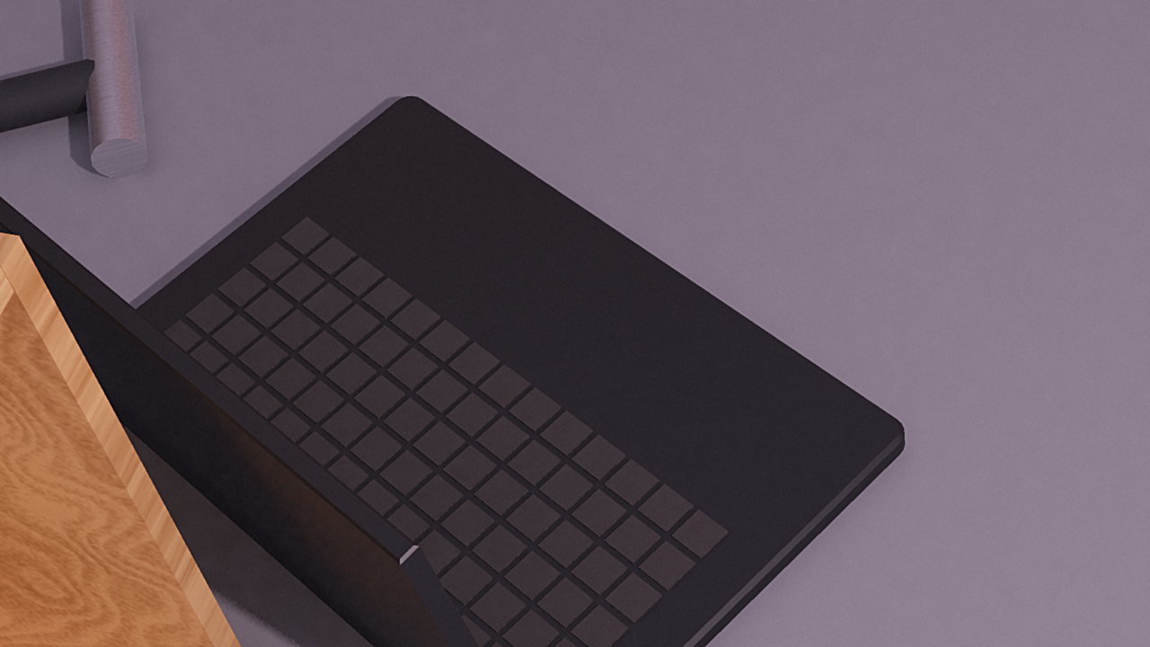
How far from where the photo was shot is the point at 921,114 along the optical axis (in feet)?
3.256

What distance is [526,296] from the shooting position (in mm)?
945

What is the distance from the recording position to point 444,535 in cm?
87.5

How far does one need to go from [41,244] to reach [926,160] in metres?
0.414

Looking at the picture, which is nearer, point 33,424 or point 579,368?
point 33,424

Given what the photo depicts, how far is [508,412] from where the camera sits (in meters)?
0.907

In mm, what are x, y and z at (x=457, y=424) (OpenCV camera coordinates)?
(-49, 42, 907)

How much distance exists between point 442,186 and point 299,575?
212 millimetres

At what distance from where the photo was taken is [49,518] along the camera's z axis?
2.488 ft

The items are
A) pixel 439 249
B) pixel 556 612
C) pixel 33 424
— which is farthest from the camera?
pixel 439 249

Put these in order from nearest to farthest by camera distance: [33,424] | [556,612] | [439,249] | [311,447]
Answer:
[33,424]
[556,612]
[311,447]
[439,249]

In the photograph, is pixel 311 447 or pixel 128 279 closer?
pixel 311 447

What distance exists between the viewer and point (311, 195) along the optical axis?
3.282 feet

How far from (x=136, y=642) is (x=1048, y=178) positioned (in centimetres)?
44.1

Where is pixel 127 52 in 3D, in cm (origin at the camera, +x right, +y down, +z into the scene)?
(-22.0, -13.3, 106.4)

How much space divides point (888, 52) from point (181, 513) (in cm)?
39.1

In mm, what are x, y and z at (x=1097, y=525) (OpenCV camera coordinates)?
(205, 79, 848)

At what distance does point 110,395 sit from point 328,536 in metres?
0.211

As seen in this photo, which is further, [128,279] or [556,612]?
[128,279]

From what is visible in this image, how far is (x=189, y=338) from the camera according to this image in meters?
0.957

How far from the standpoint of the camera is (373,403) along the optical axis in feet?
3.018

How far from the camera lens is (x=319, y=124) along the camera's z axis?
1044 millimetres

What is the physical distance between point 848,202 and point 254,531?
302 millimetres
